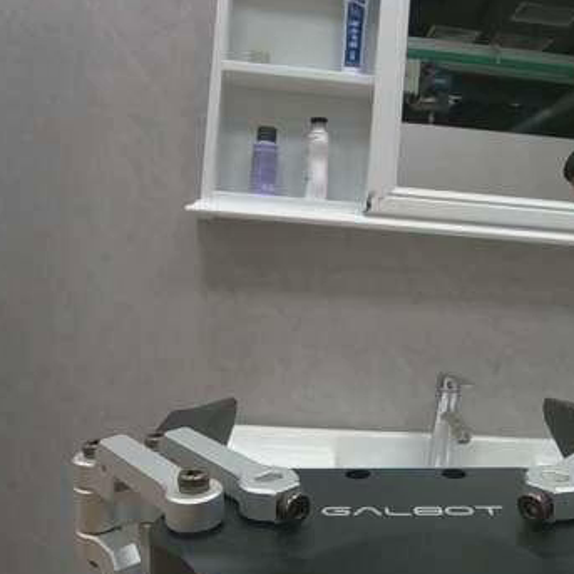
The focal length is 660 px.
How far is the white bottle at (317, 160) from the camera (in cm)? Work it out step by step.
Physical size ≈ 14.2 cm
Edges: (316, 198), (319, 117)
Size in the image = sqrt((319 - 316)^2 + (198 - 117)^2) = 81 px
Depth = focal length * physical size / size in the image = 660 * 14.2 / 81 = 115.7 cm
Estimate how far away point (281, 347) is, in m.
1.20
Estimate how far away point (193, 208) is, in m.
1.07
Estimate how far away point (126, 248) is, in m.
1.18
